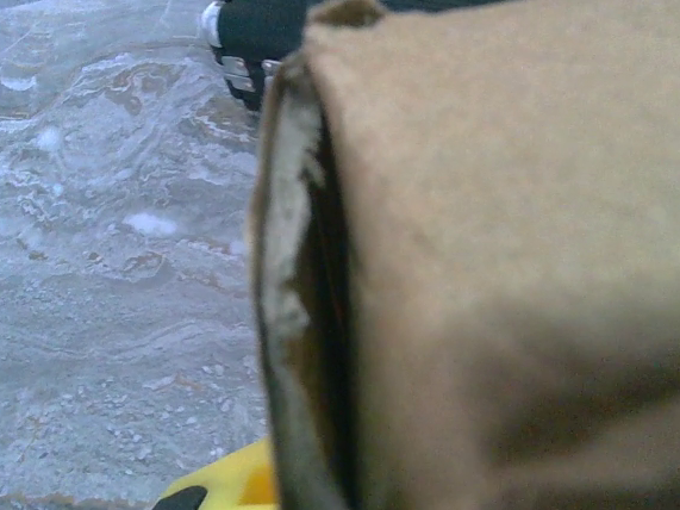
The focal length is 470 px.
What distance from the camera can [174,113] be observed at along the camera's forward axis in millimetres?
299

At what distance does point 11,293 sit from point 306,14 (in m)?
0.208

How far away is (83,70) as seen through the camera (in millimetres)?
334

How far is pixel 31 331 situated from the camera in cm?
23.4

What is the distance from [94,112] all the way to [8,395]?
0.600 feet

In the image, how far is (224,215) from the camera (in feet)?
0.833

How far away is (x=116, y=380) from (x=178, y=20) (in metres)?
0.267

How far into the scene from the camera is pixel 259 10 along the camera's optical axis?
0.758ft

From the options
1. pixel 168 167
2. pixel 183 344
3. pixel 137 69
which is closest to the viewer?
pixel 183 344

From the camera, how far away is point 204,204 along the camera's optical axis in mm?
259

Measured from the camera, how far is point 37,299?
0.243 metres

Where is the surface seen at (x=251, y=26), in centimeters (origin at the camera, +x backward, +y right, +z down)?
(-22.9, -4.3, -11.1)

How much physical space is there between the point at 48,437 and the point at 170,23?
29.0 centimetres

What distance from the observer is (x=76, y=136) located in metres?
0.301

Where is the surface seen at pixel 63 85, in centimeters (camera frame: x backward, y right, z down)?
(-32.9, -19.2, -11.8)

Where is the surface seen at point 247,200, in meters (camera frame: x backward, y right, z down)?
(-0.256, -0.050, -0.029)

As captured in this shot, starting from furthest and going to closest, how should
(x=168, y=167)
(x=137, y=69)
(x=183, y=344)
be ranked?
(x=137, y=69)
(x=168, y=167)
(x=183, y=344)

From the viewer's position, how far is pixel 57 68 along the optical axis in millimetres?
340

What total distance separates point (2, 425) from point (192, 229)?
4.85 inches

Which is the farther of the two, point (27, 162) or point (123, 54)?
point (123, 54)

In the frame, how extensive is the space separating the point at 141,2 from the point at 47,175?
17.1 cm

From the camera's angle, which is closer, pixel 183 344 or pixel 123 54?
pixel 183 344

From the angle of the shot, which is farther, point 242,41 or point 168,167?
point 168,167
